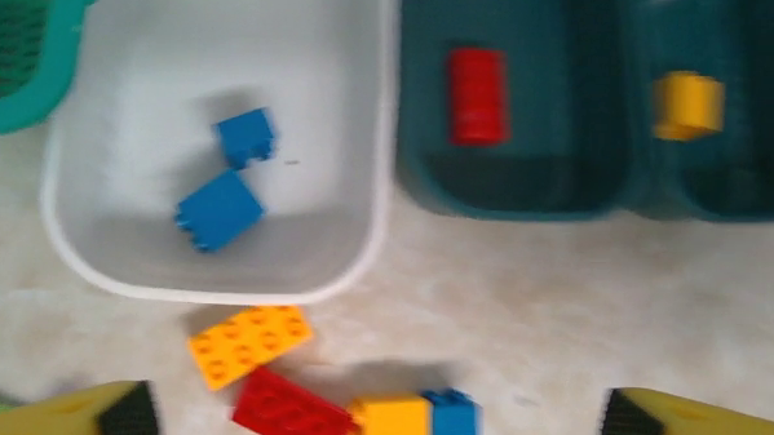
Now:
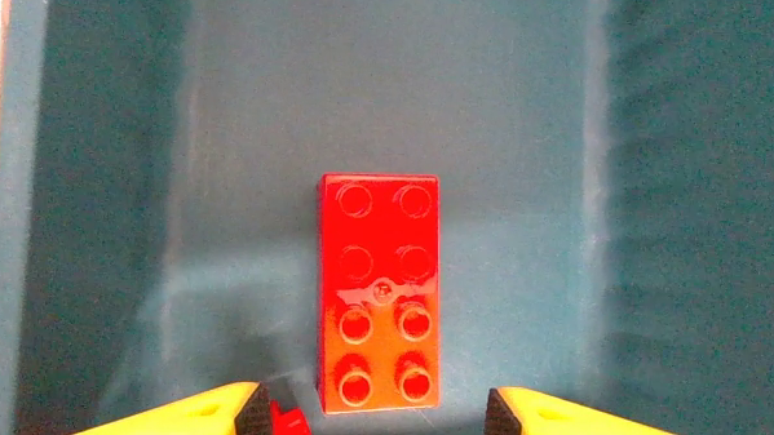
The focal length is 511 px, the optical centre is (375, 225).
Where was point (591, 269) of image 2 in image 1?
[558, 113]
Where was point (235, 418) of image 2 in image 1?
on the gripper
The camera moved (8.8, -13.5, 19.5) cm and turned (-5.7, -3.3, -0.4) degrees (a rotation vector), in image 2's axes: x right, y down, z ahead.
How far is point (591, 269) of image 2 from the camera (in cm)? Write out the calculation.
Same point in image 1: (558, 113)
Lens distortion: small
Without the rotation = (558, 113) rotated by (5.7, 3.3, 0.4) degrees = (599, 57)
Disparity in y = 57 - 269 = -212 px
Pixels from centre = 57 - 225 = -168 px
Depth = (focal length × move down - pixels from centre × move ahead) / disparity = (511 × (-13.5) - (-168) × 19.5) / (-212) = (-6898.5 - (-3276)) / (-212) = -3622.5 / (-212) = 17.1 cm
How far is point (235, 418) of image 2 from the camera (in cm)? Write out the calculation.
Same point in image 1: it moves with the camera, so can't triangulate
Depth ≈ 7.5 cm
